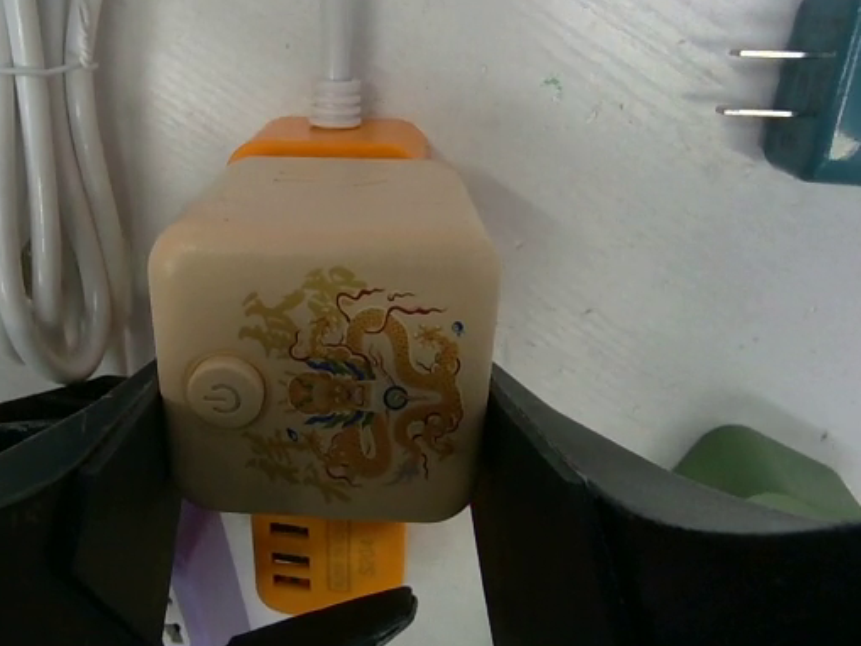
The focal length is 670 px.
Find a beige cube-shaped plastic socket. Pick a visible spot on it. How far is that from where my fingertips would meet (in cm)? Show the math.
Where the fingertips would meet: pixel (327, 369), depth: about 14.9 cm
Beige cube-shaped plastic socket: pixel (325, 288), depth: about 10.3 cm
Ahead = object depth - fingertip depth = 10.3 - 14.9 = -4.6 cm
Right of the fingertips: about 0.0 cm
Down from the fingertips: about -1.8 cm
Straight-line distance = sqrt(ahead^2 + right^2 + down^2) = sqrt((-4.6)^2 + 0.0^2 + (-1.8)^2) = 4.9 cm
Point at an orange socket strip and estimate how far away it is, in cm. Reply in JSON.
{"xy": [313, 562], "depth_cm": 18.6}
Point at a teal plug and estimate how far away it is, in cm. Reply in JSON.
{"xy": [814, 122], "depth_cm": 14.2}
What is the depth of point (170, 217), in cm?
20.6
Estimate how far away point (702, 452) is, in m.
0.20
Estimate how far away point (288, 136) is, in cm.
16.3
